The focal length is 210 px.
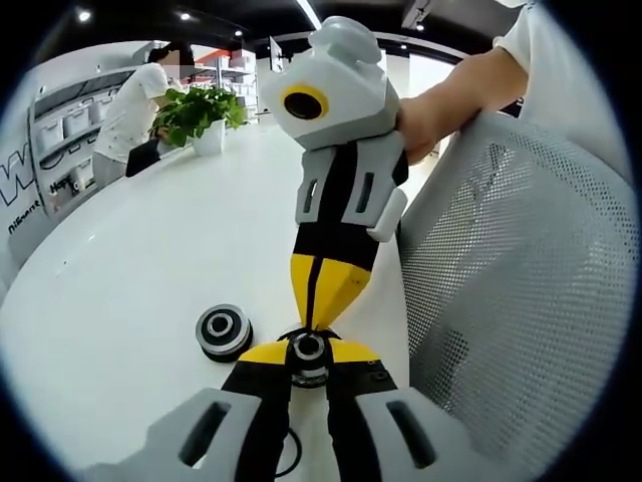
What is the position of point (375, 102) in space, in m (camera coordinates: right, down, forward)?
(0.032, -0.076, 0.093)

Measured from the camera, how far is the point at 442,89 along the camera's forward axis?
5.62 inches

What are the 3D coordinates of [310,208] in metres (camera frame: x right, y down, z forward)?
(-0.005, -0.024, 0.143)

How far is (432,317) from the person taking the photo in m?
0.170

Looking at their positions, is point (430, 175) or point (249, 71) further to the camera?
point (249, 71)

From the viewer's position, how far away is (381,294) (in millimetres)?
178

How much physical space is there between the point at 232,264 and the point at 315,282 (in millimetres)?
121

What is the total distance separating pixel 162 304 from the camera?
16.3cm

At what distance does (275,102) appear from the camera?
0.343 feet

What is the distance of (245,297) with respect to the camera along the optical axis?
17.7 centimetres

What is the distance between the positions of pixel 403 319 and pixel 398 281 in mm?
43

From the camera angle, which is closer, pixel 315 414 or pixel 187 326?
pixel 315 414

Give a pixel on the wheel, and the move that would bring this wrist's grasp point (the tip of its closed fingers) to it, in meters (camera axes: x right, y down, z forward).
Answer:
(308, 348), offset (-0.009, 0.008, 0.008)

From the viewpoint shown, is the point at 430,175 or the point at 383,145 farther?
the point at 430,175

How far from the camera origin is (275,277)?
196 mm

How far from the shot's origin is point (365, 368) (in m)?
0.078

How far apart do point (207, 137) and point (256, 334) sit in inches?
29.57

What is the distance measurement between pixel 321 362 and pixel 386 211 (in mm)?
96
